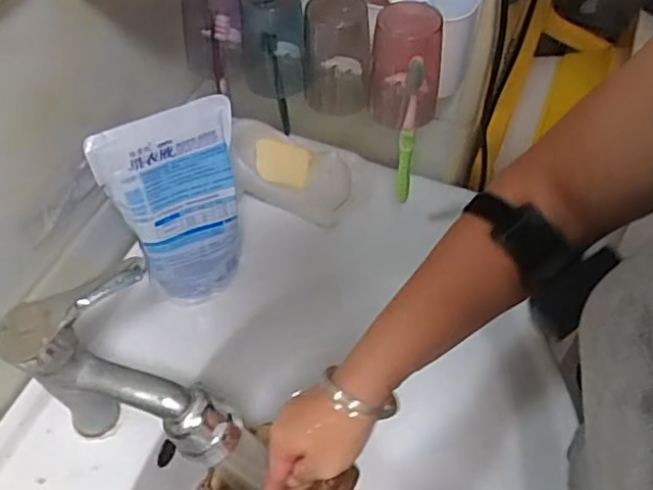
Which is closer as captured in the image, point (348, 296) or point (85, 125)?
point (85, 125)

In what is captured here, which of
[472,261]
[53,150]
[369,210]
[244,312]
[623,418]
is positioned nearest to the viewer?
[623,418]

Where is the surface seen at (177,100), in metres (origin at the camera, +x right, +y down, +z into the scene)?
(-0.162, -0.156, 0.667)

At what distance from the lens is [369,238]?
0.707 m

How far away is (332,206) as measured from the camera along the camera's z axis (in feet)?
2.373

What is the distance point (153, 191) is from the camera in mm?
545

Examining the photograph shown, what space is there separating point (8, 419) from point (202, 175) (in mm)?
281

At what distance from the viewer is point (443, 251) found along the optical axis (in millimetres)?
463

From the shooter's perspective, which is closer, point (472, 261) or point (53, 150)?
point (472, 261)

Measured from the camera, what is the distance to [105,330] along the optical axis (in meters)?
0.617

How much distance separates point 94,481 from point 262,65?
0.413 metres

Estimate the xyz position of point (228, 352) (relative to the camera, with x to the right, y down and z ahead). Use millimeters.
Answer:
(-103, 113, 646)

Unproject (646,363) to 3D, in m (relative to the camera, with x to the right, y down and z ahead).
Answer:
(0.156, 0.058, 0.305)

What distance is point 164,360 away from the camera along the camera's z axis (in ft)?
2.043

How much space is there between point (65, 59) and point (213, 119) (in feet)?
0.429

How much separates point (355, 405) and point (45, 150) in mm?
330

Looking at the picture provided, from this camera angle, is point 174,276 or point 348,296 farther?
point 348,296

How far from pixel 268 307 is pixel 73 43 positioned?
32.0 cm

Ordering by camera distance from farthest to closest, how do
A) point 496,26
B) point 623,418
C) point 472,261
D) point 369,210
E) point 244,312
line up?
point 369,210
point 244,312
point 496,26
point 472,261
point 623,418

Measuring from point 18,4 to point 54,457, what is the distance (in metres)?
0.380

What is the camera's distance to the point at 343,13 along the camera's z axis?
1.685 feet

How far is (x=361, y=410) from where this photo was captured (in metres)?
0.447

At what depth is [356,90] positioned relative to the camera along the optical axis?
63.7 cm
